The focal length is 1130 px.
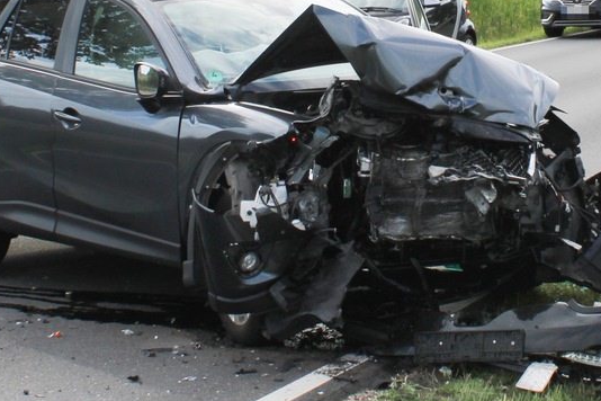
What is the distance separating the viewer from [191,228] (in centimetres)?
539

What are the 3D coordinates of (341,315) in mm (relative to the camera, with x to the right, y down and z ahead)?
(190, 527, 5261)

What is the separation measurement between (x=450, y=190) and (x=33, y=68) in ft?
9.17

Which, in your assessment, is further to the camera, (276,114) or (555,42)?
(555,42)

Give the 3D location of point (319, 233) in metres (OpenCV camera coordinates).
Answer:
(0.09, 0.15, 5.30)

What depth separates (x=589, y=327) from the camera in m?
4.69

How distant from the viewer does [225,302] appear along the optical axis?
529 centimetres

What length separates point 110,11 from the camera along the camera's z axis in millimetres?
6322

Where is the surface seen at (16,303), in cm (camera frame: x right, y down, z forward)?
(-160, 57, 647)

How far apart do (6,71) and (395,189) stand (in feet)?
9.16

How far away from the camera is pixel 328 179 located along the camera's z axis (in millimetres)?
5278

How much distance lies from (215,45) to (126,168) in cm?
82

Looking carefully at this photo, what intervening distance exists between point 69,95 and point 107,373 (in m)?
1.71

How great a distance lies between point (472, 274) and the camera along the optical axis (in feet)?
18.4

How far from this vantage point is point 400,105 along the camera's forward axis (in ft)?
16.9

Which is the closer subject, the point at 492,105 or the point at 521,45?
the point at 492,105

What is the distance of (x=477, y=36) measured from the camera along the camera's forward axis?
81.2 feet

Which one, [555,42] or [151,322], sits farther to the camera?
[555,42]

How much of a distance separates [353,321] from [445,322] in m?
0.51

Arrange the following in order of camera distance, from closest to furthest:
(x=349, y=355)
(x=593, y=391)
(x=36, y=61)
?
(x=593, y=391)
(x=349, y=355)
(x=36, y=61)

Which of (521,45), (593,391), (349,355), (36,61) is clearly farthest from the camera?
(521,45)

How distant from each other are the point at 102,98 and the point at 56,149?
43 cm

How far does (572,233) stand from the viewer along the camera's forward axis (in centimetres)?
553
